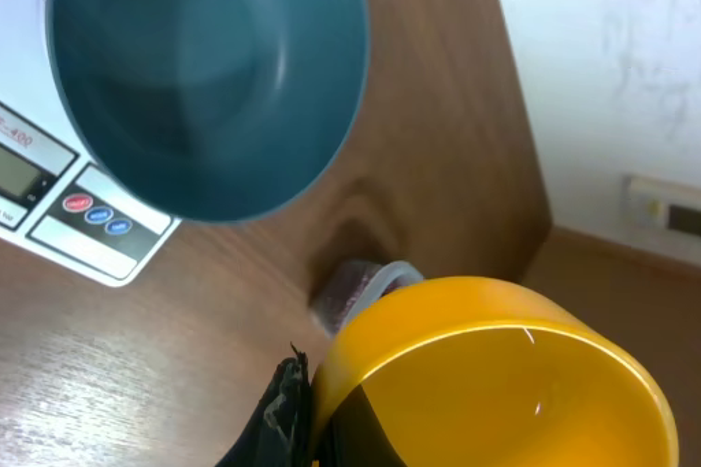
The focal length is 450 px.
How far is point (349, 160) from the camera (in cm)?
43.7
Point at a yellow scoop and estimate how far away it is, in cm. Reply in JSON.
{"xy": [505, 392], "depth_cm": 10.3}
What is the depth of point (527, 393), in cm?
10.2
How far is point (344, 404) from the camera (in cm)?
7.3
